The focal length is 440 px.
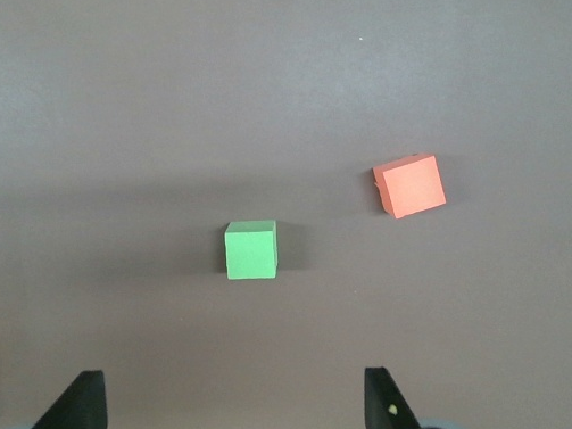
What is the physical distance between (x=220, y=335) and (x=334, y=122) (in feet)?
1.087

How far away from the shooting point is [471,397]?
636mm

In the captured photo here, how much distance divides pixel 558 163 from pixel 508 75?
129 millimetres

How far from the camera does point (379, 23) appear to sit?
0.534 meters

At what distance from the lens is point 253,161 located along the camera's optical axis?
22.40 inches

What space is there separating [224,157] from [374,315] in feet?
0.973

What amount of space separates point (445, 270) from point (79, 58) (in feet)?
1.803

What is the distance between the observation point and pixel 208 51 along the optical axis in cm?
54.1

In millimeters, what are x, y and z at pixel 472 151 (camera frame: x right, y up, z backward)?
(235, 79, -565)

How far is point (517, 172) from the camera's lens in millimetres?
570

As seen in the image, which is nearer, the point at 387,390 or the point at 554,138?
the point at 387,390

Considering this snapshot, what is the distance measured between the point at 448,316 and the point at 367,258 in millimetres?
140

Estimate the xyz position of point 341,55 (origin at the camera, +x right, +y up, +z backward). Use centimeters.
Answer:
(6.8, 19.5, -54.2)

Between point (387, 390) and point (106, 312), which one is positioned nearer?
point (387, 390)

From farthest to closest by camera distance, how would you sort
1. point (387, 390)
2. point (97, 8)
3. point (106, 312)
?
point (106, 312) > point (97, 8) > point (387, 390)

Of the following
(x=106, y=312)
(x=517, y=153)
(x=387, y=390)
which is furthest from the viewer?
(x=106, y=312)

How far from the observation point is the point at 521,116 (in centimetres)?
55.6

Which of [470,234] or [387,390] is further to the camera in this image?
[470,234]

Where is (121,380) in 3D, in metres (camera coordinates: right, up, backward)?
(-0.243, -0.245, -0.634)

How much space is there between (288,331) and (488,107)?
39.1 centimetres

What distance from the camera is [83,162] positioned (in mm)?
569

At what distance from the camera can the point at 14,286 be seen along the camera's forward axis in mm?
605

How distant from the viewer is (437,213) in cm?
58.2
